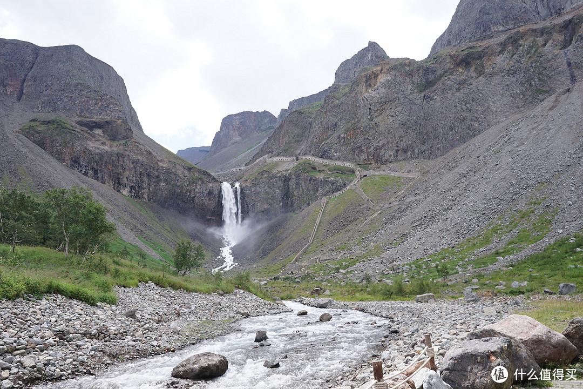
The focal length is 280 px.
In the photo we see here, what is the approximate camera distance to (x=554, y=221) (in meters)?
38.1

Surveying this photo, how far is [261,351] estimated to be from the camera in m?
18.0

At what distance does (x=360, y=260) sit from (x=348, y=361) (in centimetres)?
4428

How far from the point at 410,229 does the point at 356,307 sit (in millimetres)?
32088

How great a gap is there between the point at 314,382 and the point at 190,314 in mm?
15395

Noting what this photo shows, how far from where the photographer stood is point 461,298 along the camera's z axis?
2927 centimetres

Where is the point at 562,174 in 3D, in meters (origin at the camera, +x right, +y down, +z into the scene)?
(45.01, -3.36, 46.50)

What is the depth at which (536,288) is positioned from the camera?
2591 centimetres

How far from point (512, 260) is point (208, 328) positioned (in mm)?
36174

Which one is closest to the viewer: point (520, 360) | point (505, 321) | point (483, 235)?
point (520, 360)

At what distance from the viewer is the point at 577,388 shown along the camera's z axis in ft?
23.9

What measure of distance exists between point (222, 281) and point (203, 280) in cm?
302

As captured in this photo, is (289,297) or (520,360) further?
(289,297)

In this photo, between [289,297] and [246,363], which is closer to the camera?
[246,363]

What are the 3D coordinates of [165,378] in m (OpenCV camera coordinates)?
(-5.78, 8.47, 12.91)

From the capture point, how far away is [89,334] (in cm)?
1501

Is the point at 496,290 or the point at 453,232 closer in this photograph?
the point at 496,290

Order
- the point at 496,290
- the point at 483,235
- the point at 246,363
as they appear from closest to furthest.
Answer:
the point at 246,363
the point at 496,290
the point at 483,235

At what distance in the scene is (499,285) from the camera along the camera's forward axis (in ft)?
97.2

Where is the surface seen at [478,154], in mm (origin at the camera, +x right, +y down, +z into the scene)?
(50816, -10779, 76125)

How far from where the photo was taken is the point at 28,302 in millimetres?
15273

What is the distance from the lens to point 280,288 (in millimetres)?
55250

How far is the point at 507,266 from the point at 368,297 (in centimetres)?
1738
